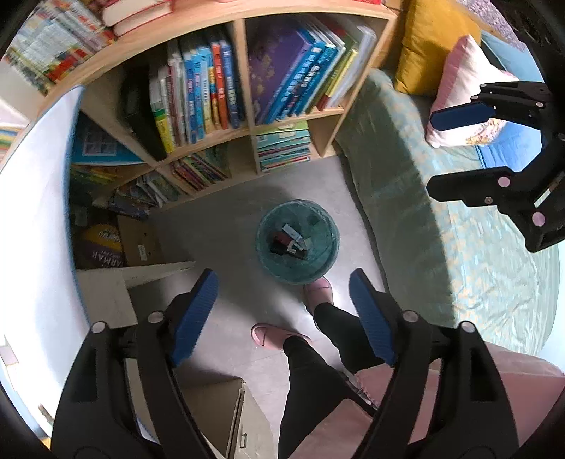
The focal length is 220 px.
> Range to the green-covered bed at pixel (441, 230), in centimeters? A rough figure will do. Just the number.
47
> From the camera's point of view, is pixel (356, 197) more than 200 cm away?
No
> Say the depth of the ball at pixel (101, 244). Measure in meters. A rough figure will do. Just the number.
0.47
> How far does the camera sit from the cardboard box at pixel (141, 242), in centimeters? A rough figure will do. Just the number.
67
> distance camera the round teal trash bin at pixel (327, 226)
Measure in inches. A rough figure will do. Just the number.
25
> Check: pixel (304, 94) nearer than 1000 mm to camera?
Yes
